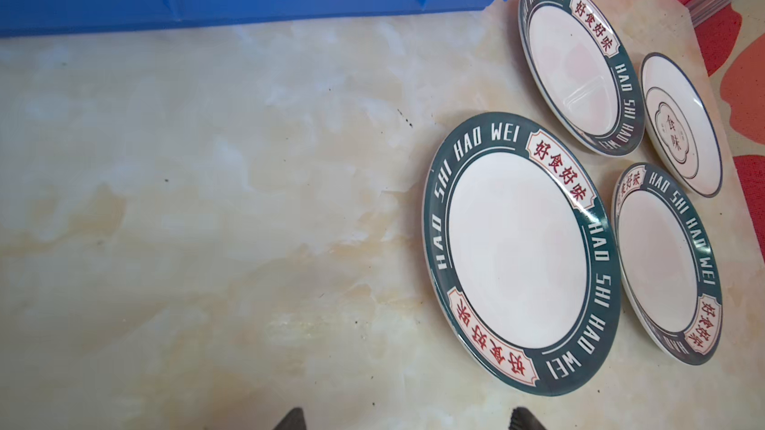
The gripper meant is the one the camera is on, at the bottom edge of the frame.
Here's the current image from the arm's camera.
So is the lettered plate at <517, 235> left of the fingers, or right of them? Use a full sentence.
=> Relative to my fingers, the lettered plate at <517, 235> is on my right.
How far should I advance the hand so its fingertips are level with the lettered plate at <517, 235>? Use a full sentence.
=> The axial distance from the jaws to the lettered plate at <517, 235> is 14.5 centimetres.
